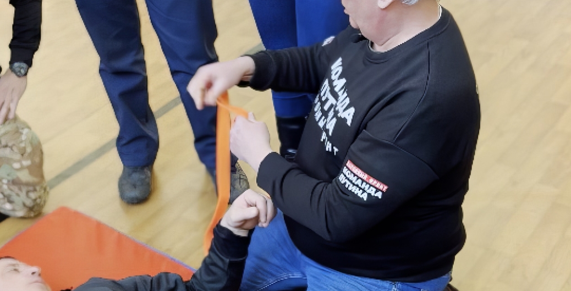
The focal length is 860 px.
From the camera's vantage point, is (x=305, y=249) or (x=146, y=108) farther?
(x=146, y=108)

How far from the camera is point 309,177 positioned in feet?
6.35

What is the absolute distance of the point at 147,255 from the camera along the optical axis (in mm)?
2571

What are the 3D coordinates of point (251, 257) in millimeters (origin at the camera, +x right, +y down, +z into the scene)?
(-96, 315, 2441)

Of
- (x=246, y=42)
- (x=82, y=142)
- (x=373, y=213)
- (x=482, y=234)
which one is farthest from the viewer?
(x=246, y=42)

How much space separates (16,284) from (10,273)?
0.17 ft

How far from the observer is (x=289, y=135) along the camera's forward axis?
9.65ft

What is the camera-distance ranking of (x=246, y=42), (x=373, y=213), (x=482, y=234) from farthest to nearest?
(x=246, y=42) > (x=482, y=234) > (x=373, y=213)

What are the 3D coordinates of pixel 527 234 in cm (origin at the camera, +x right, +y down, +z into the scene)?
(77, 29, 288)

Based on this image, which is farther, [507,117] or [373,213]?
[507,117]

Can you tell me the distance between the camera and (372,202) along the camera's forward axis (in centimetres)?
180

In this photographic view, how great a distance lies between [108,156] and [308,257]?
1.38m

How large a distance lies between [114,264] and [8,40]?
2.05m

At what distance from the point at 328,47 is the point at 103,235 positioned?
99 cm

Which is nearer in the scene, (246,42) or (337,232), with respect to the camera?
(337,232)

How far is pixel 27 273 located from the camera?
2174 millimetres

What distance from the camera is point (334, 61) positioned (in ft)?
6.78

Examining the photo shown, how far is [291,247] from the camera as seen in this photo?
7.66 ft

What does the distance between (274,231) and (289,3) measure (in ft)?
2.48

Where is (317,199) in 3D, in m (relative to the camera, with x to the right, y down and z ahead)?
(0.07, 0.12, 1.90)

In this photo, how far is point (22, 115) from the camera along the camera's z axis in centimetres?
356

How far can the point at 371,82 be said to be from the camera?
1.86m

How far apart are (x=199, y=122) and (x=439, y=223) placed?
116cm
